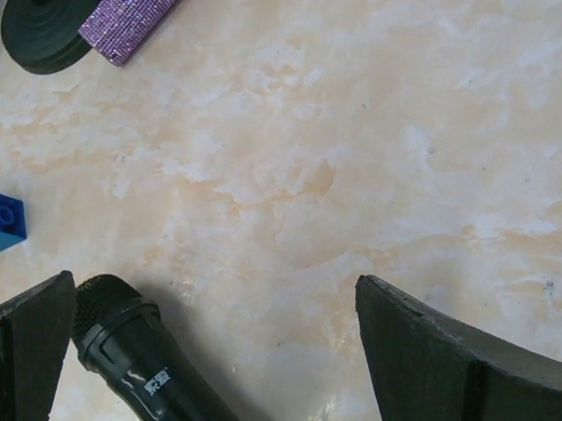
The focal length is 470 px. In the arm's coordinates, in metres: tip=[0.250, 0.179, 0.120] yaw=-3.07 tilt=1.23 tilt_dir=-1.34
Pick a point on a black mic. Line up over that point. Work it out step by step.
Black mic: at (130, 351)
Going straight down, the gripper lands at: (302, 321)
Gap right in the picture ~ -0.077 m
Gap up in the picture ~ -0.016 m
Picture right, in the arm's axes = (cos(yaw), sin(yaw)) = (cos(-3.07), sin(-3.07)) = (-0.997, -0.072)
Picture up, in the arm's axes = (-sin(yaw), cos(yaw)) = (0.072, -0.997)
Move = gap right * picture right + gap up * picture up = -0.077 * (-0.997, -0.072) + (-0.016) * (0.072, -0.997) = (0.076, 0.021) m
Target = tip + move = (0.250, 0.179) + (0.076, 0.021) = (0.326, 0.200) m
Distance to move = sqrt(0.076**2 + 0.021**2) = 0.079 m
Lined up already (within 0.02 m)? 0.079 >= 0.02, so no
